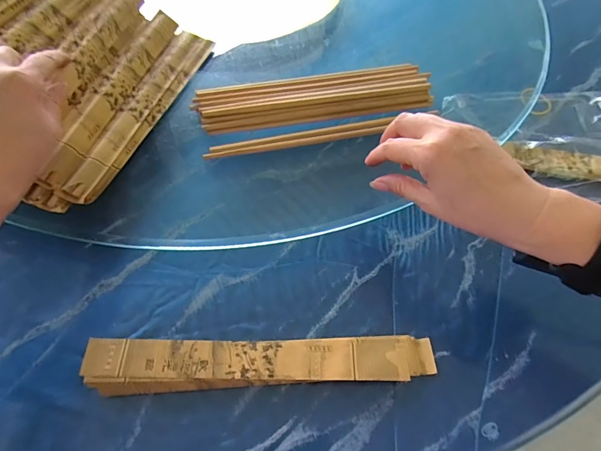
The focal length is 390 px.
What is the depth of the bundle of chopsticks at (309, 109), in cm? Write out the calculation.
Edges: (202, 127), (432, 96)
Actual span ≈ 26.4 cm
Span in pixels = √((432 − 202)² + (127 − 96)²) = 232 px
Distance from the camera = focal length × actual span / span in pixels = 390 × 26.4 / 232 = 44.4 cm
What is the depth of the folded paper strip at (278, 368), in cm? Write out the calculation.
Edges: (80, 368), (436, 364)
Actual span ≈ 30.0 cm
Span in pixels = √((436 − 80)² + (368 − 364)²) = 356 px
Distance from the camera = focal length × actual span / span in pixels = 390 × 30.0 / 356 = 32.9 cm
